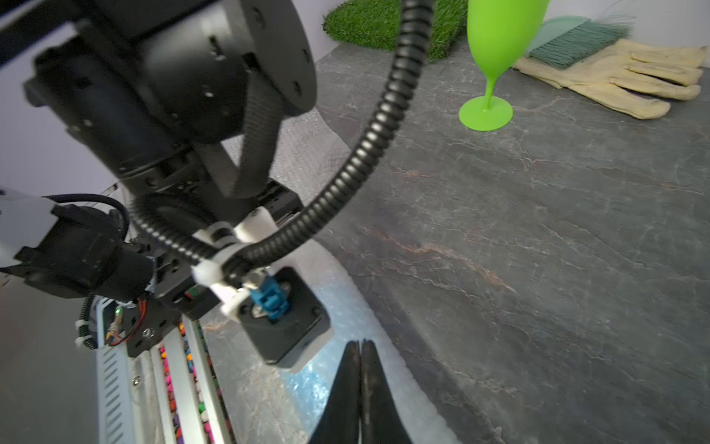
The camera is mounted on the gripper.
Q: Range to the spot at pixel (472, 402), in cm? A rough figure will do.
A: 22
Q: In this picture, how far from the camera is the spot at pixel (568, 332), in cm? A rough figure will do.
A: 23
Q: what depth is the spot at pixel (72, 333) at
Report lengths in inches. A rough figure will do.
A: 14
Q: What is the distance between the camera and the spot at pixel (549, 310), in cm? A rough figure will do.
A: 24
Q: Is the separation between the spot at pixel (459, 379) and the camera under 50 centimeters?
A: yes
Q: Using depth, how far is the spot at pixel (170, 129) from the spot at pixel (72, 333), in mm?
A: 473
